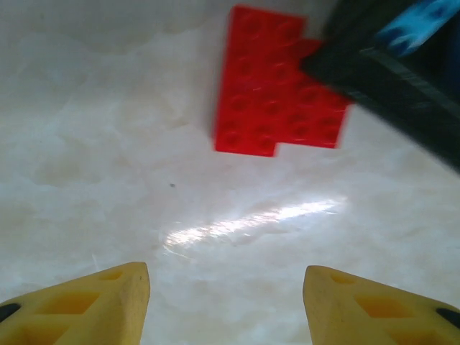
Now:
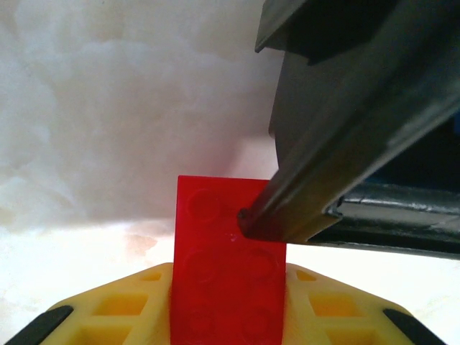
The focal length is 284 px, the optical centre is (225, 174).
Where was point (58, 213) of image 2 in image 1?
out of view
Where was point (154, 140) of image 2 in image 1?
[21, 236]
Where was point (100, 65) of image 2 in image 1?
out of view
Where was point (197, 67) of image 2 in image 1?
[39, 193]
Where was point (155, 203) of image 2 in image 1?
[31, 271]
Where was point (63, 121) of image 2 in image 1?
out of view
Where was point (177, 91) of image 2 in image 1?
[29, 207]
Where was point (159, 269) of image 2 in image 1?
on the gripper
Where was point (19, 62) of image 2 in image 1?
out of view
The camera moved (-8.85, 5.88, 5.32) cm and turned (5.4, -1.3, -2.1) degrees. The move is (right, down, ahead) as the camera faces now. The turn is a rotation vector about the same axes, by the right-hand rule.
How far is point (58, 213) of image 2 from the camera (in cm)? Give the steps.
Match in image 1: out of view, so can't triangulate
Estimated depth ≈ 11.0 cm
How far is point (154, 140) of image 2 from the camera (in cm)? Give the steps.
Match in image 1: (21, 236)
Lens distortion: small
Without the rotation = (21, 236) rotated by (-5.4, 1.3, 2.1) degrees = (23, 256)
Parallax in x = 23 - 154 = -131 px
Pixels from centre = 23 - 225 = -202 px
Depth = (focal length · move right - pixels from centre · move ahead) / parallax = (284 · (-8.85) - (-202) · 5.32) / (-131) = (-2513.4 - (-1074.64)) / (-131) = -1438.76 / (-131) = 11.0 cm
